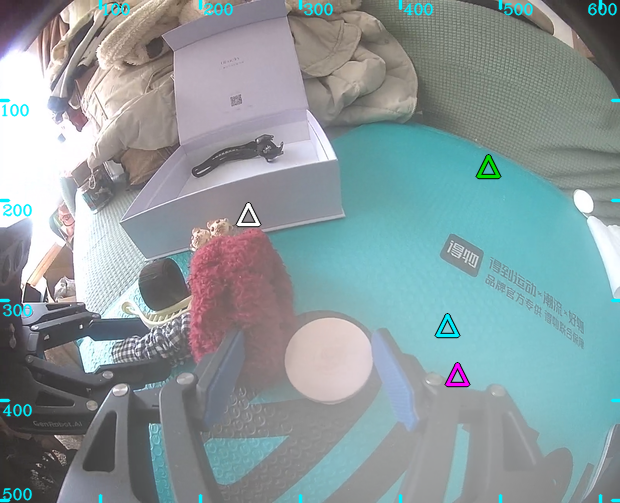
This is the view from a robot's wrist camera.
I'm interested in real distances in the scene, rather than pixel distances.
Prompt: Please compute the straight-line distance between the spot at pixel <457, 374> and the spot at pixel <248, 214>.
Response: ~0.209 m

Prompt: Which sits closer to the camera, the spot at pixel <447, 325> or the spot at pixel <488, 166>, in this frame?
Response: The spot at pixel <447, 325>

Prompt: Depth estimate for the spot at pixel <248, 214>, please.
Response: ~0.205 m

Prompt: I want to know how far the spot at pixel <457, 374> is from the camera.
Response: ~0.122 m

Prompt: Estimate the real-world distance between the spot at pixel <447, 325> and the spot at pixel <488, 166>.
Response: ~0.294 m

